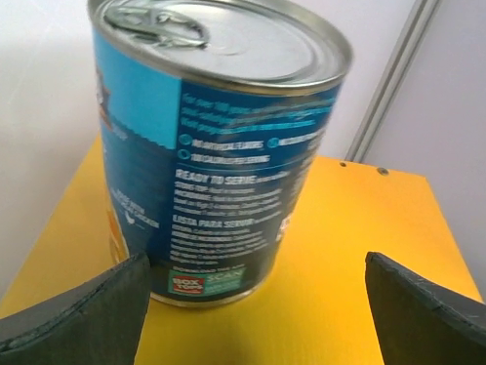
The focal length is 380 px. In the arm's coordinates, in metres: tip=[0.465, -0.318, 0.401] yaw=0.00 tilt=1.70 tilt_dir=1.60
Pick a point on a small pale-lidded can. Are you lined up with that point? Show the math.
Small pale-lidded can: at (191, 113)
Spot straight below the gripper: (256, 263)
Gap right in the image ≈ -0.030 m
Gap up in the image ≈ -0.002 m
Image right, in the arm's axes = (cos(yaw), sin(yaw)) = (cos(0.00), sin(0.00)) = (1.000, 0.000)
Image up, in the arm's axes = (-sin(yaw), cos(yaw)) = (0.000, 1.000)
Move = gap right × image right + gap up × image up = -0.030 × (1.000, 0.000) + (-0.002) × (0.000, 1.000) = (-0.030, -0.002) m
Target = tip + move = (0.465, -0.318) + (-0.030, -0.002) = (0.435, -0.320) m
Length of the move = √((-0.030)² + (-0.002)²) = 0.030 m
Lined up (within 0.02 m)? 0.030 ≥ 0.02, so no
